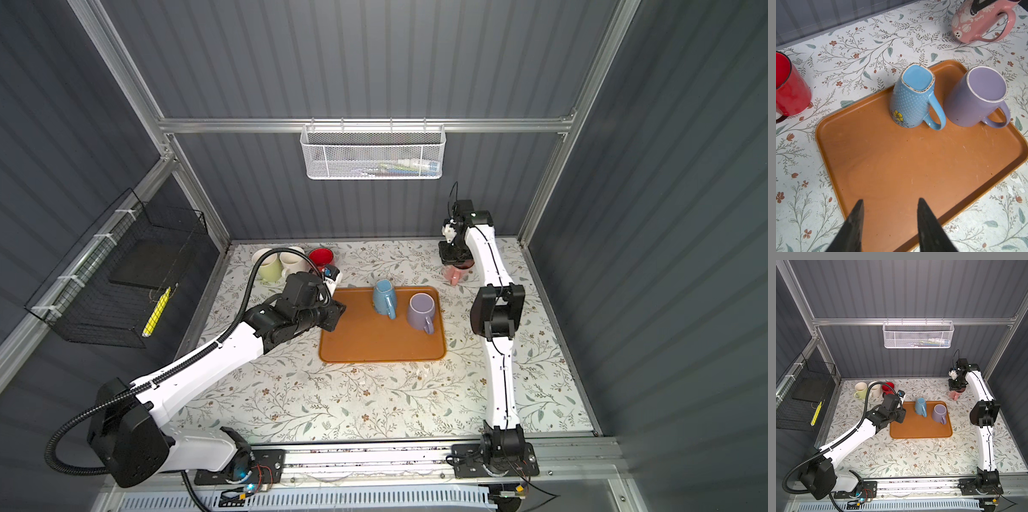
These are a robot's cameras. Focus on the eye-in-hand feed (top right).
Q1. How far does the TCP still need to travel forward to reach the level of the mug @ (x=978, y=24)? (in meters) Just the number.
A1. 0.310

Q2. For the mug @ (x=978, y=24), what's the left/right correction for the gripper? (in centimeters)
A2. 20.0 to the right

